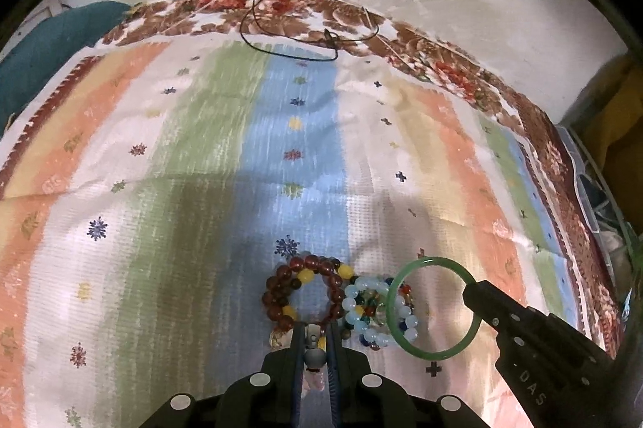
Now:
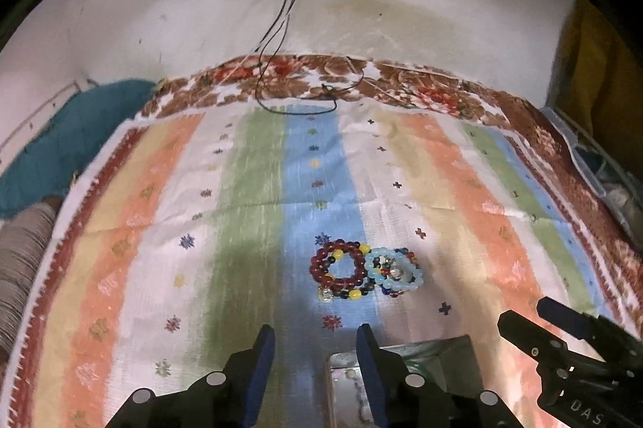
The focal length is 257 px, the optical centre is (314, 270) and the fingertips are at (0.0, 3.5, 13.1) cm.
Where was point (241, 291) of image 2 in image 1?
[160, 322]
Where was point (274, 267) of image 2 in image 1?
[210, 287]
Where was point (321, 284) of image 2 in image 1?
[277, 326]
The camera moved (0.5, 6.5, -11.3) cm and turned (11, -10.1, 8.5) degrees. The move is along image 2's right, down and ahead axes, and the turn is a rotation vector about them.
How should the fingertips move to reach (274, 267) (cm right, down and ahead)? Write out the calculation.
Match in image 1: (210, 287)
Lens distortion: small
Without the rotation = (210, 287) rotated by (-11, 10.1, -8.5) degrees = (264, 347)
Shift in y = 347 - 267 = 80 px
Pixels from centre = 347 - 270 = 77 px
Depth = (focal length × move down - pixels from centre × move ahead) / shift = (257 × 6.5 - 77 × (-11.3)) / 80 = (1670.5 - (-870.1)) / 80 = 2540.6 / 80 = 31.8 cm
Right of the camera = (x - centre x) × depth / focal length = (274 - 314) × 31.8 / 257 = -4.9 cm
Down from the camera = (y - centre y) × depth / focal length = (267 - 270) × 31.8 / 257 = -0.4 cm
Offset = (right, down, depth) - fingertips = (-4.9, -0.4, 31.8) - (0.0, 3.5, 13.1) = (-4.9, -3.9, 18.7) cm
Between the fingers? no
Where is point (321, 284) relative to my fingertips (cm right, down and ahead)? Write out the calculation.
Match in image 1: (277, 326)
Lens distortion: small
Without the rotation = (277, 326) rotated by (-11, 10.1, -8.5) degrees = (335, 382)
Shift in y = 382 - 284 = 98 px
Pixels from centre = 382 - 270 = 112 px
Depth = (focal length × move down - pixels from centre × move ahead) / shift = (257 × 6.5 - 112 × (-11.3)) / 98 = (1670.5 - (-1265.6)) / 98 = 2936.1 / 98 = 30.0 cm
Right of the camera = (x - centre x) × depth / focal length = (321 - 314) × 30.0 / 257 = 0.8 cm
Down from the camera = (y - centre y) × depth / focal length = (284 - 270) × 30.0 / 257 = 1.6 cm
Offset = (right, down, depth) - fingertips = (0.8, 1.6, 30.0) - (0.0, 3.5, 13.1) = (0.8, -1.9, 16.9) cm
Between the fingers? no
